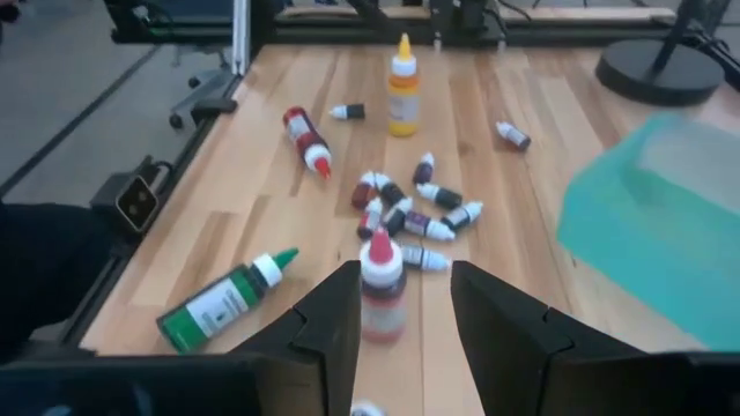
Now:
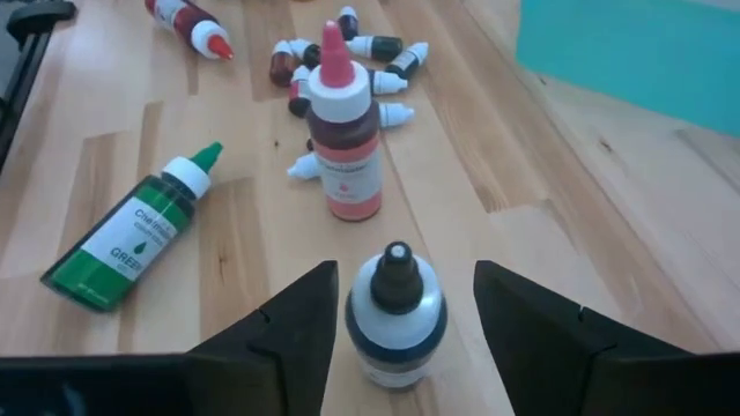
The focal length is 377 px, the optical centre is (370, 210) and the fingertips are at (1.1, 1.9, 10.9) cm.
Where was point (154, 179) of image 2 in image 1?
[245, 268]
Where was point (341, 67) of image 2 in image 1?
[384, 249]
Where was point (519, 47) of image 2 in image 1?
[558, 228]
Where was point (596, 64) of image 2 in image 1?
[619, 263]
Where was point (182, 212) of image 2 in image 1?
[255, 296]
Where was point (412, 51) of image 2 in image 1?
[466, 209]
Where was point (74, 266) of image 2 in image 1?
[177, 318]
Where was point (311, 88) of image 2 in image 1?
[360, 254]
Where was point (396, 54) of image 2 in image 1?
[453, 207]
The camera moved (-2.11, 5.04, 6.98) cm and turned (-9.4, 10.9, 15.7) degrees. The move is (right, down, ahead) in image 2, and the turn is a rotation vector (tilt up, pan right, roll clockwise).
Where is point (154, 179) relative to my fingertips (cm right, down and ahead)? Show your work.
Match in image 1: (245, 268)
Lens distortion: small
With the camera's turn undone = (245, 268) rotated by (9.4, -10.9, -15.7) degrees = (177, 252)
Disparity in y = 252 − 179 = 73 px
Pixels from centre = 252 − 210 = 42 px
Depth = (focal length × move down − pixels from centre × move ahead) / disparity = (377 × 5.04 − 42 × 6.98) / 73 = (1900.08 − 293.16) / 73 = 1606.92 / 73 = 22.0 cm
Right of the camera = (x − centre x) × depth / focal length = (154 − 370) × 22.0 / 377 = -12.6 cm
Down from the camera = (y − centre y) × depth / focal length = (179 − 210) × 22.0 / 377 = -1.8 cm
From the fingertips = (right, down, depth) − fingertips = (-12.6, -1.8, 22.0) − (1.1, 1.9, 10.9) = (-13.7, -3.7, 11.1) cm
Between the fingers? no
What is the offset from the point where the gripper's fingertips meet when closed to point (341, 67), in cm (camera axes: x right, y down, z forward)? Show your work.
Match in image 1: (384, 249)
Lens distortion: small
With the camera's turn undone = (384, 249) rotated by (9.4, -10.9, -15.7) degrees = (314, 192)
Disparity in y = 192 − 67 = 125 px
Pixels from centre = 192 − 210 = -18 px
Depth = (focal length × move down − pixels from centre × move ahead) / disparity = (377 × 5.04 − (-18) × 6.98) / 125 = (1900.08 − (-125.64)) / 125 = 2025.72 / 125 = 16.2 cm
Right of the camera = (x − centre x) × depth / focal length = (341 − 370) × 16.2 / 377 = -1.2 cm
Down from the camera = (y − centre y) × depth / focal length = (67 − 210) × 16.2 / 377 = -6.1 cm
From the fingertips = (right, down, depth) − fingertips = (-1.2, -6.1, 16.2) − (1.1, 1.9, 10.9) = (-2.3, -8.0, 5.3) cm
Between the fingers? no
